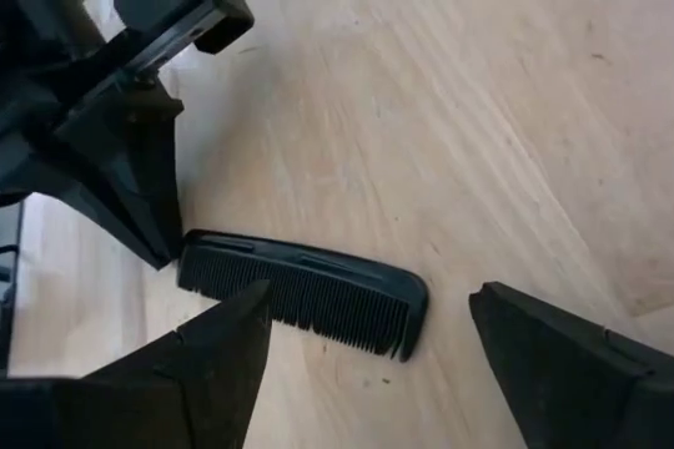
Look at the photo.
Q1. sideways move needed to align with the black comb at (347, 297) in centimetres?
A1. Left by 0.6 cm.

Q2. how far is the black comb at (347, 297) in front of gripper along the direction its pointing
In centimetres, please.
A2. Approximately 2.2 cm.

